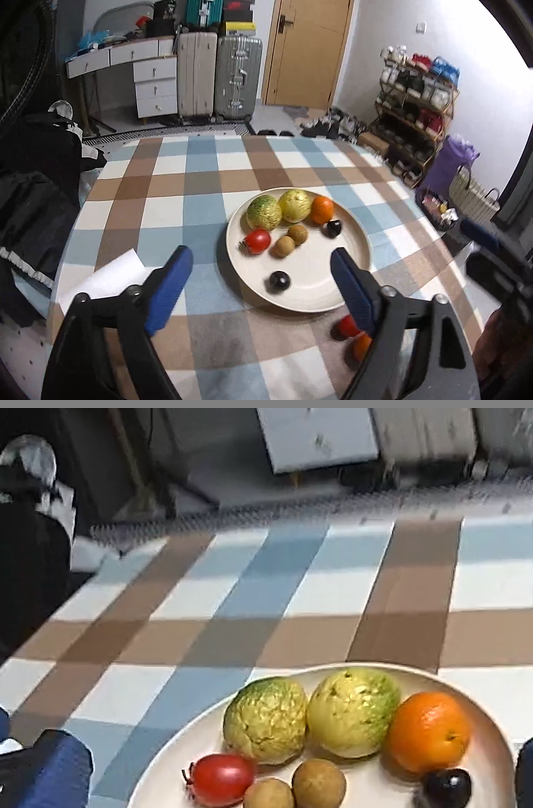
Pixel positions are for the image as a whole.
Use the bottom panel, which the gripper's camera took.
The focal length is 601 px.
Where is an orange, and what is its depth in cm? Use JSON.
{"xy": [428, 732], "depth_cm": 27.4}
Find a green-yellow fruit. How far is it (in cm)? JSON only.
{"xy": [266, 718], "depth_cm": 30.4}
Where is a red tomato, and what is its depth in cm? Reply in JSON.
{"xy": [219, 779], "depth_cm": 29.5}
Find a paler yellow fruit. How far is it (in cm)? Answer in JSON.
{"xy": [353, 713], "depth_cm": 29.1}
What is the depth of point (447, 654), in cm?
37.6
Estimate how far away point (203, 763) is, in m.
0.302
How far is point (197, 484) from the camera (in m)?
2.272
